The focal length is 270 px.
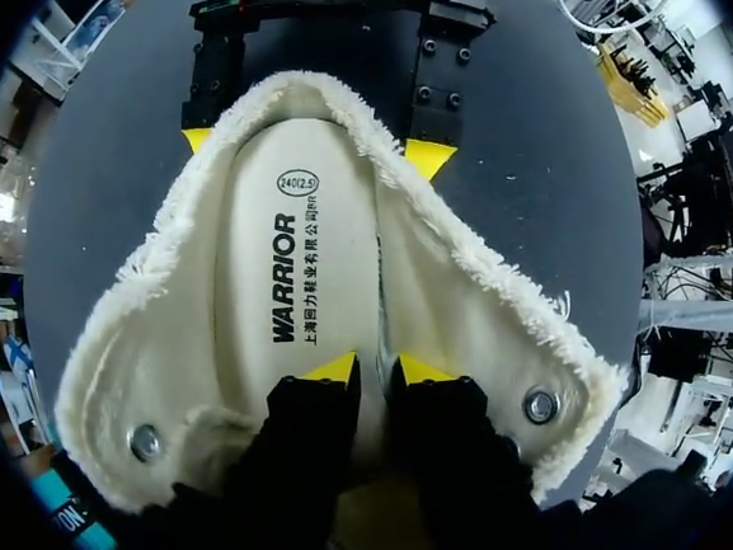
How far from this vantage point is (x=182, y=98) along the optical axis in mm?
121

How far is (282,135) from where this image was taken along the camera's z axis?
9.9 centimetres

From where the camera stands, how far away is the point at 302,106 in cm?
9.2

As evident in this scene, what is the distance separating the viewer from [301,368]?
0.100m

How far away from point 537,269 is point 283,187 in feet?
0.445

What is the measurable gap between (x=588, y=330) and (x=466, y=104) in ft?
0.542

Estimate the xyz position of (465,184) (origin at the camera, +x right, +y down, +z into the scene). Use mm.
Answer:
(51, -46, 127)

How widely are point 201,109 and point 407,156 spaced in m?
0.092

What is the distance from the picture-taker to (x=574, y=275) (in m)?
0.129

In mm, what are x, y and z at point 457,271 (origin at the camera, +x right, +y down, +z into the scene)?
(28, -1, 78)

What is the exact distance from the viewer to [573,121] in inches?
5.16

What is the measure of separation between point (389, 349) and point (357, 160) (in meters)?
0.080

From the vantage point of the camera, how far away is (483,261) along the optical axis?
0.234 ft

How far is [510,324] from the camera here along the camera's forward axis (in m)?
0.064

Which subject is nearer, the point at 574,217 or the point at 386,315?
the point at 386,315

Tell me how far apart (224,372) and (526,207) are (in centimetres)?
17.0

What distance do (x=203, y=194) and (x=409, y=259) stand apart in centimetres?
7.6

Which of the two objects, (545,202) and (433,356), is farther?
(545,202)

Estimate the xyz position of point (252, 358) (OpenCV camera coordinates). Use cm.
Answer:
(-4.5, 3.3, 9.6)

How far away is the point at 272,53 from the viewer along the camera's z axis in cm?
12.3
